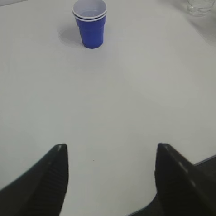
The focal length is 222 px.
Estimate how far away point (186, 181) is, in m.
0.086
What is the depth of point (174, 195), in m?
0.095
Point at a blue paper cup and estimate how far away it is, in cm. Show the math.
Location: (90, 22)
Endpoints: (77, 24), (104, 24)
Apparent size = 104 - 77 = 27 px
Real size ≈ 5.6 cm
Depth = focal length × real size / apparent size = 222 × 5.6 / 27 = 46.0 cm
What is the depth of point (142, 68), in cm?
47.4
